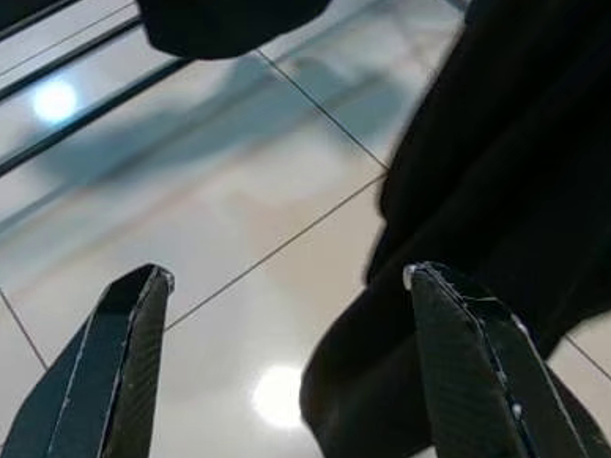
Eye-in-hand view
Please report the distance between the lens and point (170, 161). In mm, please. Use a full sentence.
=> From the lens, point (170, 161) is about 904 millimeters away.
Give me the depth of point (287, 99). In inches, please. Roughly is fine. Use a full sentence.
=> The z-distance from the camera to point (287, 99) is 38 inches.
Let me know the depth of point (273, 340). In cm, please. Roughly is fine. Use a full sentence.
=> The estimated depth of point (273, 340) from the camera is 79 centimeters.
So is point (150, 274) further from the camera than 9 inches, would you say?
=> no
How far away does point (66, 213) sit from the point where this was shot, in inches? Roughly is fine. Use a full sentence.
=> Point (66, 213) sits 34 inches from the camera.
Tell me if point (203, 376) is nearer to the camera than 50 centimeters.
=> no
